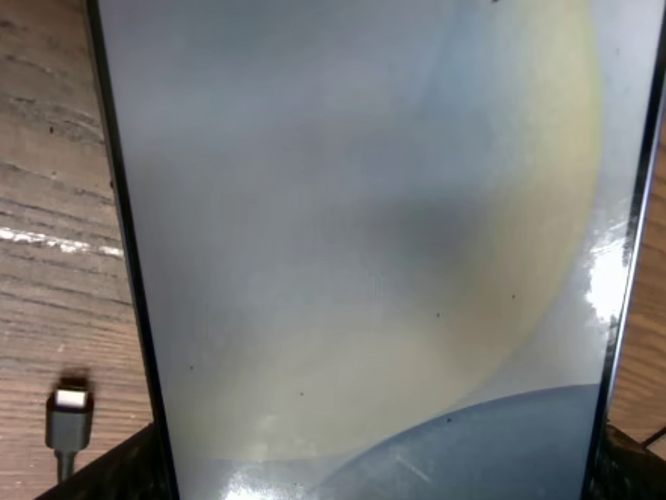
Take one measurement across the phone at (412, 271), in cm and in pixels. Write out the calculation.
Actual size ~ 6.8 cm
Edge pixels: (129, 271), (632, 271)
Size in the image = 632 - 129 = 503 px
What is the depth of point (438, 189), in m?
0.062
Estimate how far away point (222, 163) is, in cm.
5.9
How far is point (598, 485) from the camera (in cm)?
8.7
